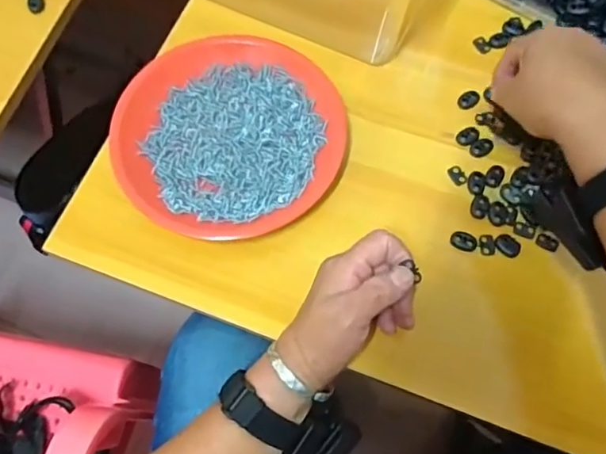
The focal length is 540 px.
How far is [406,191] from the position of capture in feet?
1.536

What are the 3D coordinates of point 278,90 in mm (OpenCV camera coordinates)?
(-22, -123, 494)

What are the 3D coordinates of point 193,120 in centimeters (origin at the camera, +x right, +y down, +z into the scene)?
(-9.8, -9.5, 48.9)

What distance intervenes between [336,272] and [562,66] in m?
0.210

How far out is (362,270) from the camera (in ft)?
1.207

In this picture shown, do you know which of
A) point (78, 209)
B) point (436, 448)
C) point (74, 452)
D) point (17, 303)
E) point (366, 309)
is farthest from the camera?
point (17, 303)

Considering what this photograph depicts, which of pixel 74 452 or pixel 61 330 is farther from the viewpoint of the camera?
pixel 61 330

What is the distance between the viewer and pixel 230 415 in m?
0.363

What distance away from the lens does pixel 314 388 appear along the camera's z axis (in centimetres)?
36.5

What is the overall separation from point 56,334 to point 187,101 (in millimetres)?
669

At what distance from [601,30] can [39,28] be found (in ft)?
1.751

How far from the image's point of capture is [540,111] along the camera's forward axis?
0.377 m

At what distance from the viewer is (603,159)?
0.344 meters

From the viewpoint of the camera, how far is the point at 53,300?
992mm

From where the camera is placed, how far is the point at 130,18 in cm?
82.9

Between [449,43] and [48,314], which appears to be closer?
[449,43]

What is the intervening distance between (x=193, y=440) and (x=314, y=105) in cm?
29.2

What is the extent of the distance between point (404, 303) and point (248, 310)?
0.485 feet

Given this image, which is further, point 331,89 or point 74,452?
point 331,89

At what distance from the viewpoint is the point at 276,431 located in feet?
1.221

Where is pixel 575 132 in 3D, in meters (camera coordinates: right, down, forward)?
(0.182, -0.063, 0.358)

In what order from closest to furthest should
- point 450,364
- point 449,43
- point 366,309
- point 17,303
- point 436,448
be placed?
point 366,309 < point 449,43 < point 450,364 < point 436,448 < point 17,303

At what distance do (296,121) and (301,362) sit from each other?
220 mm
